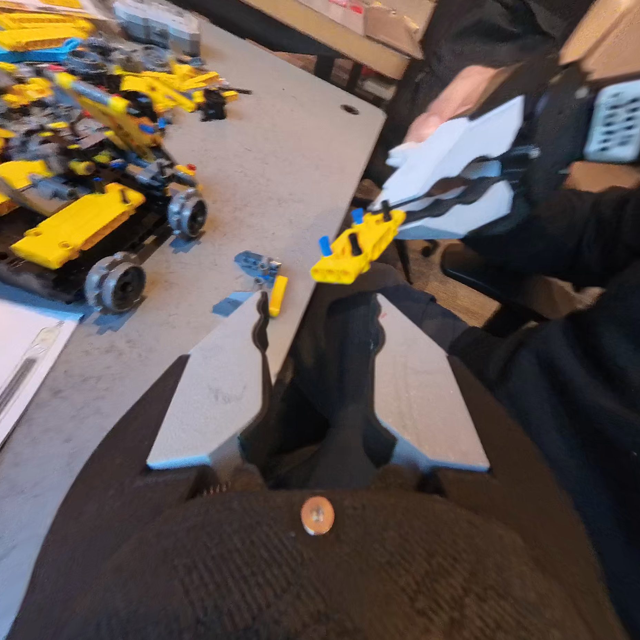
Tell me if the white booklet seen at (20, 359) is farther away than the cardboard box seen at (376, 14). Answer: no
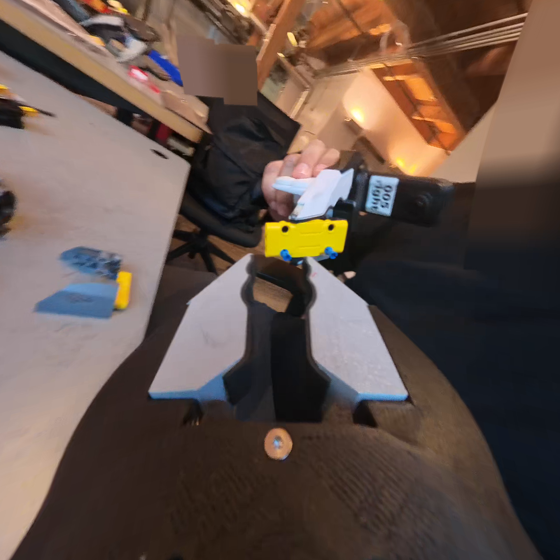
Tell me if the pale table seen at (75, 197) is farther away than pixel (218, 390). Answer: yes
